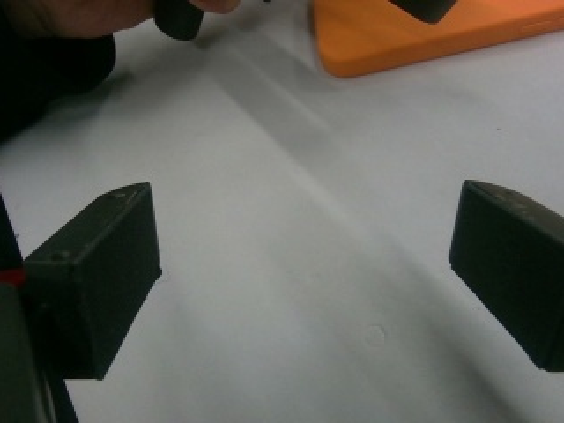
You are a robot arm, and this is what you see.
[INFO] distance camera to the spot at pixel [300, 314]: 132 mm.
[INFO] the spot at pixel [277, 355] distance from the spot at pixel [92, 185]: 130 mm.
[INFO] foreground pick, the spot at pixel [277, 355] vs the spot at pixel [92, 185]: The spot at pixel [277, 355].
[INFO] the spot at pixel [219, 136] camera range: 184 mm.
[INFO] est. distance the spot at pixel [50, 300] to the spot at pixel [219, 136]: 131 mm.
